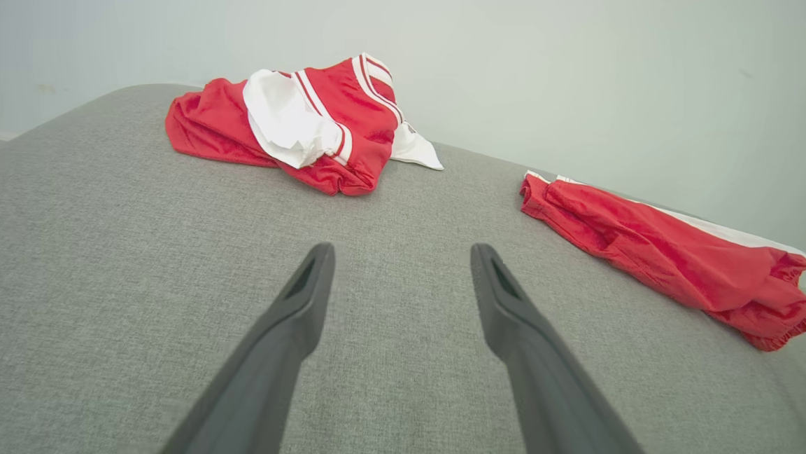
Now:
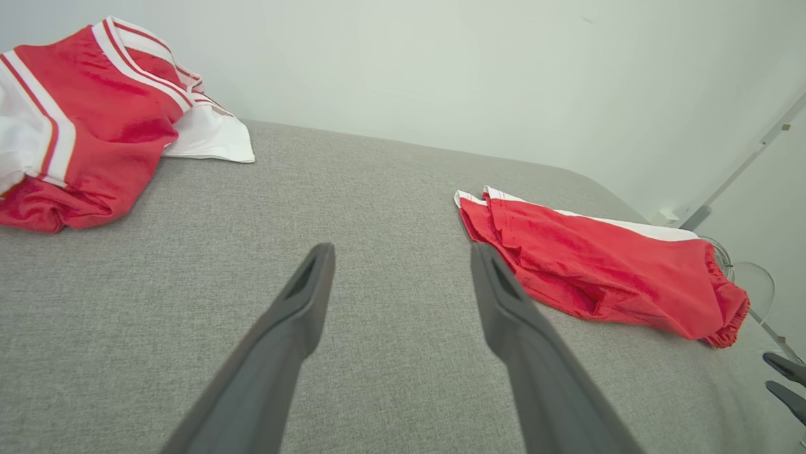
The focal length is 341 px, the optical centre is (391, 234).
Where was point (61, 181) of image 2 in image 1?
[345, 161]
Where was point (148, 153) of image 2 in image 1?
[385, 151]
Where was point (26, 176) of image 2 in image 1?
[323, 155]
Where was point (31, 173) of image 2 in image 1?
[329, 153]
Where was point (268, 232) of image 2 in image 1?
[462, 221]
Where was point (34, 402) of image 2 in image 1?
[340, 295]
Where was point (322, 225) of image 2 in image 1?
[499, 224]
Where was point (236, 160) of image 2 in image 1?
[430, 167]
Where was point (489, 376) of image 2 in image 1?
[646, 367]
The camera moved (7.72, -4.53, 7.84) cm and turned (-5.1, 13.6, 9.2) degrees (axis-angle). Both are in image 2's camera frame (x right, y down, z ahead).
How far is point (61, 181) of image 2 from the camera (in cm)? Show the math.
In image 1: (345, 161)
Lens distortion: too large to triangulate
Depth by eye ≈ 19.4 cm
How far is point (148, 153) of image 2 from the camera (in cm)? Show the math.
In image 1: (385, 151)
Lens distortion: small
Corrected for the turn = (385, 151) rotated by (5.1, -13.6, -9.2) degrees = (284, 123)
Parallax in x = 284 - 148 = 136 px
Pixels from centre = 284 - 391 = -107 px
Depth = (focal length · move right - pixels from centre · move ahead) / parallax = (341 · 7.72 - (-107) · 7.84) / 136 = (2632.52 - (-838.88)) / 136 = 3471.4 / 136 = 25.5 cm
